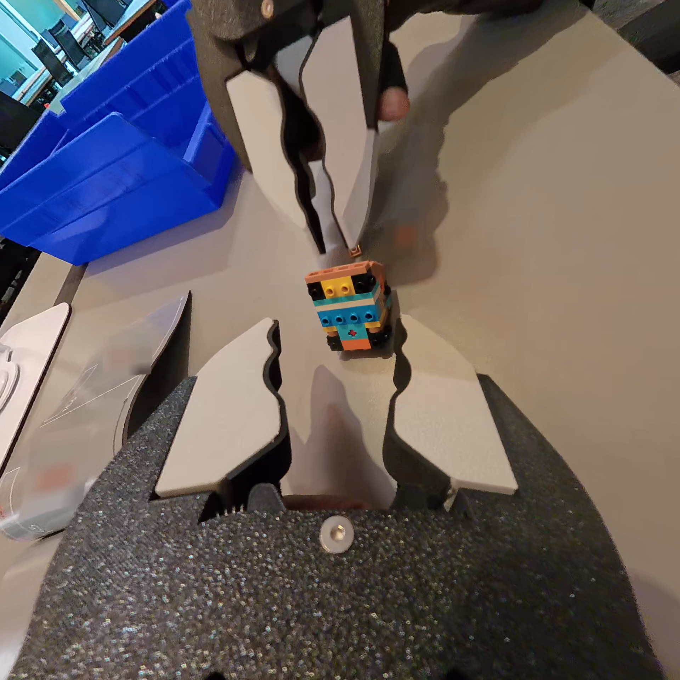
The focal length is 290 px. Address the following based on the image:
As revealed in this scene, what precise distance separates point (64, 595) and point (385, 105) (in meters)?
0.192

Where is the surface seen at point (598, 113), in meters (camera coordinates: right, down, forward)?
(0.149, -0.130, 0.164)

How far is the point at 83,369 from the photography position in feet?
0.939

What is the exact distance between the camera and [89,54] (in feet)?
13.358

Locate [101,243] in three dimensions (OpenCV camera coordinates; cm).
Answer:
(-29.6, -12.0, 35.4)

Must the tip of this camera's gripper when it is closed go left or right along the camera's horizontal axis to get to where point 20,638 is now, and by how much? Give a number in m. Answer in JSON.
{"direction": "left", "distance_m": 0.180}

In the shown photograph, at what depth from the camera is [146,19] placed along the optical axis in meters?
2.826

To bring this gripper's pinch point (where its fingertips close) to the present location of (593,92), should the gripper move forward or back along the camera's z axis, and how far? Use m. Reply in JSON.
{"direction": "forward", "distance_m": 0.027}

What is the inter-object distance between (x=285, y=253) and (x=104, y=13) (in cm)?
515.7

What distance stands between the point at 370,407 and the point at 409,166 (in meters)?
0.178

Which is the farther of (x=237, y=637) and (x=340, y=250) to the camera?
(x=340, y=250)

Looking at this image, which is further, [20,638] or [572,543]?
[20,638]

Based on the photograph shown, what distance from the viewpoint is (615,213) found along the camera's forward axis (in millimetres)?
139

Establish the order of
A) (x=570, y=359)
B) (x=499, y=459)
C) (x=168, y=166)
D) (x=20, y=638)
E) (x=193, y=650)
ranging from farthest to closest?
1. (x=168, y=166)
2. (x=20, y=638)
3. (x=570, y=359)
4. (x=499, y=459)
5. (x=193, y=650)

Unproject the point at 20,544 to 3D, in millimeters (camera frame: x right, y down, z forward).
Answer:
(-245, 157, 219)

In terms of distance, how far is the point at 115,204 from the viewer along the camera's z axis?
0.969 ft

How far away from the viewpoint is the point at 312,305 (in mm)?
196

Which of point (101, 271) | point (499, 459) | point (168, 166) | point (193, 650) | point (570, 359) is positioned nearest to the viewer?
point (193, 650)

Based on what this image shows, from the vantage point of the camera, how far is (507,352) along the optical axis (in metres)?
0.135

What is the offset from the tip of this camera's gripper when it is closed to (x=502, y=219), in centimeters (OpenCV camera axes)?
(9.4, -5.9, 1.9)

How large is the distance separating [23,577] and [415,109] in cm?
42.8

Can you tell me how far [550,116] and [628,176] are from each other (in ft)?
0.222

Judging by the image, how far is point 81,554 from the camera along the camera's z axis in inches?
2.00

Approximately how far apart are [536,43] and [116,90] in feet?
1.557

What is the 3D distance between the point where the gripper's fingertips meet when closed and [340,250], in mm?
83

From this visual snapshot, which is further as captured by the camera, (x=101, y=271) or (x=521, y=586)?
(x=101, y=271)

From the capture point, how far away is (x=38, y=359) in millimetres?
328
